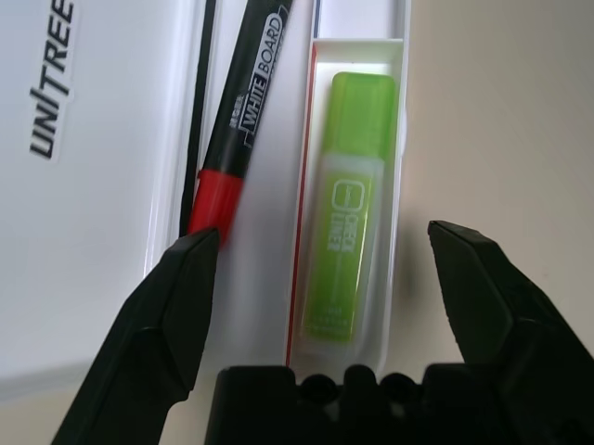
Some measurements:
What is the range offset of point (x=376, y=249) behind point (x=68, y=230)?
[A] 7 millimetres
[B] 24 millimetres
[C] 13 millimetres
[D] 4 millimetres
B
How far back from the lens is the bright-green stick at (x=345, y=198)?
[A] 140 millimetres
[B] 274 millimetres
A
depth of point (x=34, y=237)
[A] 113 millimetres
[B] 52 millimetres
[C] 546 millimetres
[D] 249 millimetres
A
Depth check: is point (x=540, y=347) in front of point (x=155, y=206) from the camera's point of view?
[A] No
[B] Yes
B
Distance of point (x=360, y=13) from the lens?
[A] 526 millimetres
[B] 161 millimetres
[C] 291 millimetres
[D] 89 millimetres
B
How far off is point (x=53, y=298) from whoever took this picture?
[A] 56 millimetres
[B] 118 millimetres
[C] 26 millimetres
B
